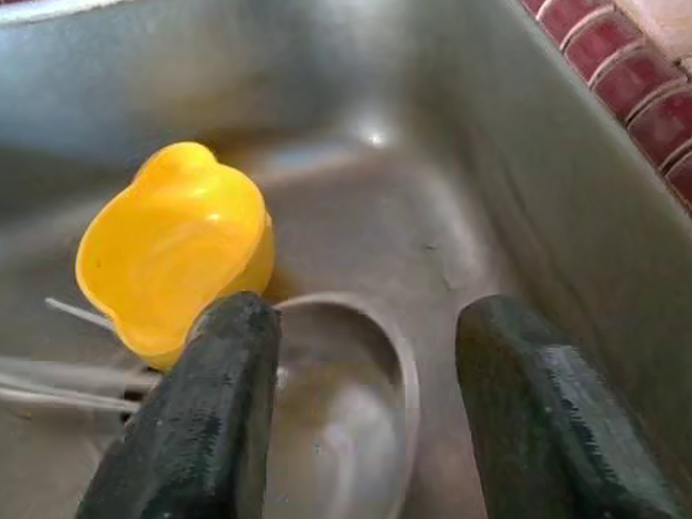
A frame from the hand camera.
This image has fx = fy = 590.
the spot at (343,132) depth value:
345 mm.
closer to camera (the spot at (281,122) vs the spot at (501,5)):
The spot at (501,5).
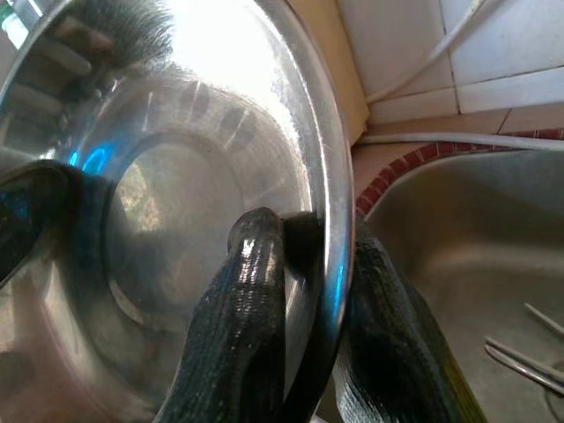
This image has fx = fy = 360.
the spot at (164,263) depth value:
138 mm.
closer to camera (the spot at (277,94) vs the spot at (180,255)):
The spot at (277,94).
